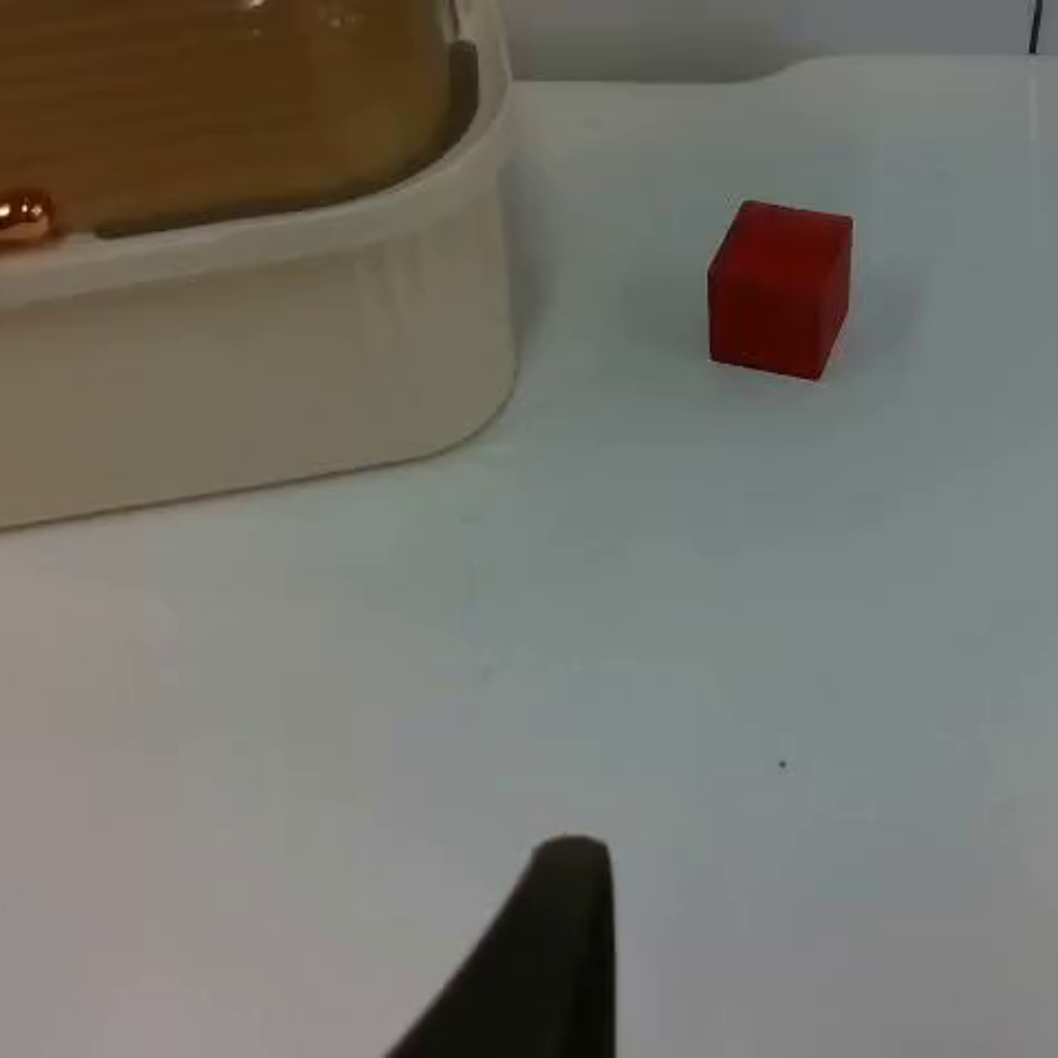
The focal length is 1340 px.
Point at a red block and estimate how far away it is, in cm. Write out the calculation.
Position in the image: (783, 270)
Edge pixels: (766, 370), (792, 211)
Size in pixels = √((792 − 766)² + (370 − 211)²) = 161 px
True size ≈ 6.6 cm
Depth = focal length × true size / size in pixels = 1340 × 6.6 / 161 = 54.9 cm
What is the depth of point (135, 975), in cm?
40.6
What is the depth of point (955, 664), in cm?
46.8
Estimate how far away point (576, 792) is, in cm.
44.1
